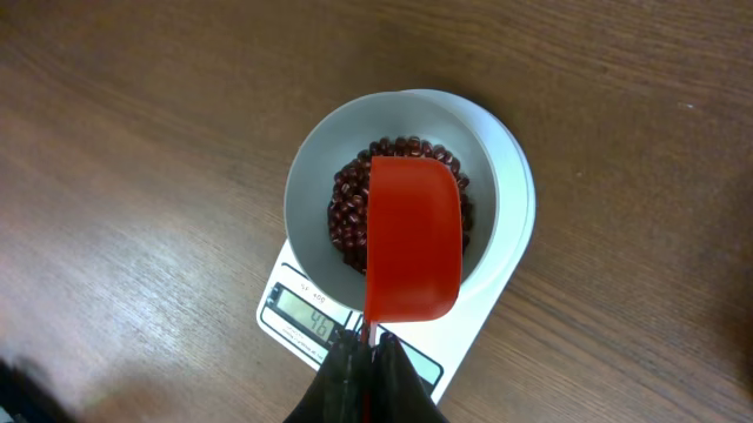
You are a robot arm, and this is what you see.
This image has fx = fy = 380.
(1) Work out how far the bowl @ 391,115 is from the orange scoop @ 414,241.
Solution: About 5.7in, straight-line.
(2) Longest visible extent of the orange scoop?
Solution: 1.7in end to end.
(3) need width of the orange scoop
Solution: That'd be about 1.0in.
